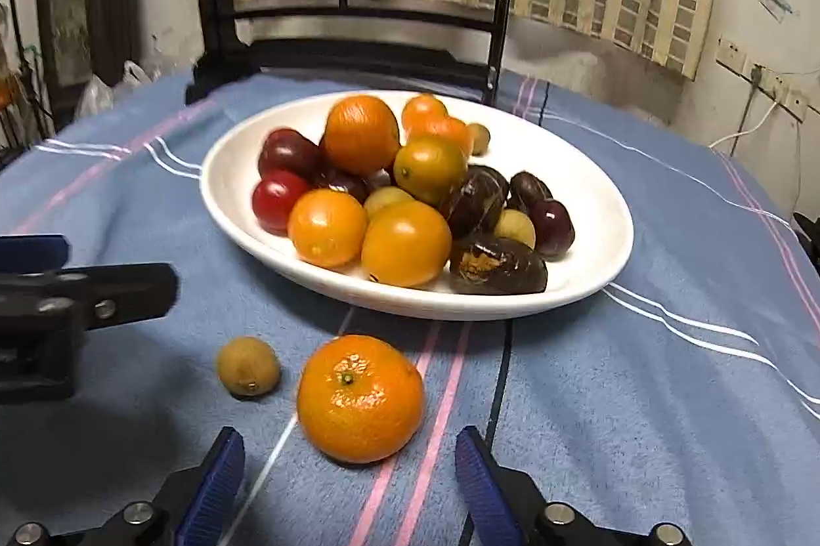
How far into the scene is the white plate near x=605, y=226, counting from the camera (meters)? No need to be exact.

0.19 m.

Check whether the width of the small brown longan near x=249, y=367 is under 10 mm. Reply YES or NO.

NO.

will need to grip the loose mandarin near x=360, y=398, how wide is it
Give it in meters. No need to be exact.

0.04 m.

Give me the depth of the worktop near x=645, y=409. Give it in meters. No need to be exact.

0.14 m.

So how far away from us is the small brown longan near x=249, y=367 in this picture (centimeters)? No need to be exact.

14 cm.

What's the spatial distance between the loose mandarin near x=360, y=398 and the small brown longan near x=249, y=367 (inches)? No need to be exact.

2 in.

